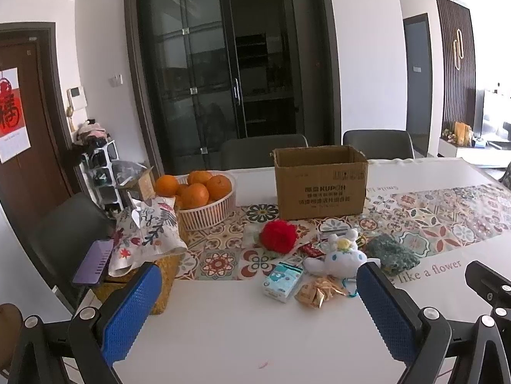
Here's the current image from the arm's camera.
Operator: Before the grasp: does the pompom fit within a 16 cm grip aperture? (yes/no)
Robot: yes
Operator: Find the depth of the box at pixel (320, 182). I need it in centimetres.
Robot: 55.7
